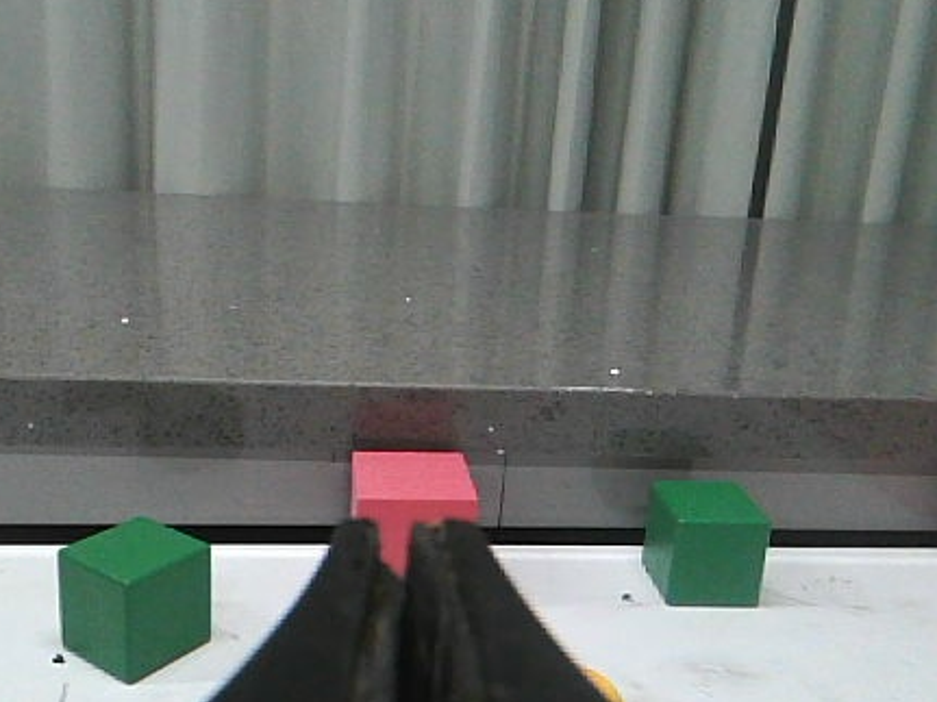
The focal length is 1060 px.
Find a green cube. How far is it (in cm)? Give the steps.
Position in the image: (135, 581)
Opposite edges: (134, 518), (134, 681)
Span in the image = 681 - 518 = 163 px
True span ~ 7.4 cm
Depth = focal length * true span / span in the image = 1060 * 7.4 / 163 = 48.1 cm
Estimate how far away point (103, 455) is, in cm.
57.3
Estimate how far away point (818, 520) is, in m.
0.623
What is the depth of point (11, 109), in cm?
113.3
